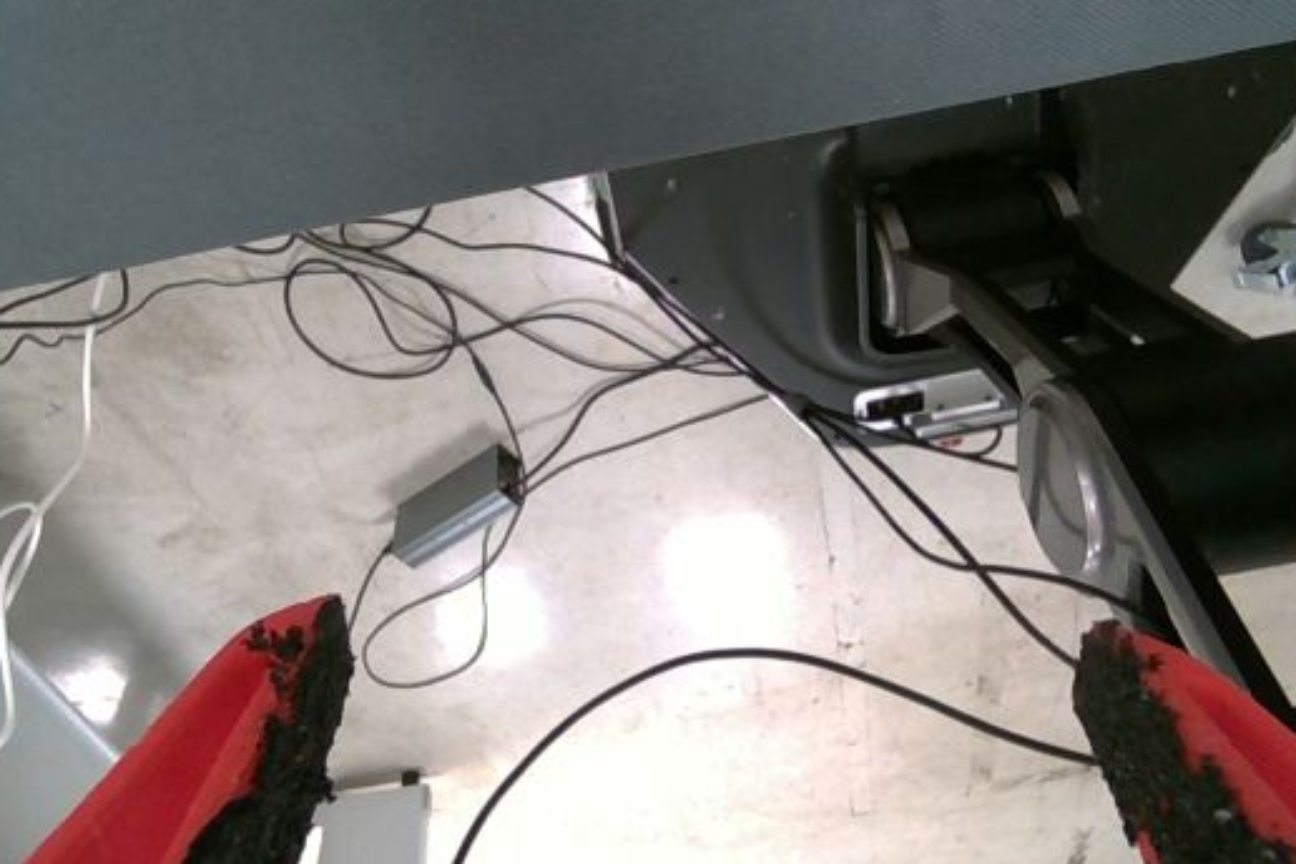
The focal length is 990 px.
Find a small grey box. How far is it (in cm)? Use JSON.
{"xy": [475, 493], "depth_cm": 150.5}
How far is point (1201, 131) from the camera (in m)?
0.900
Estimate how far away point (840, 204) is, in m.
0.915
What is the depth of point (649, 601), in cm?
185.1
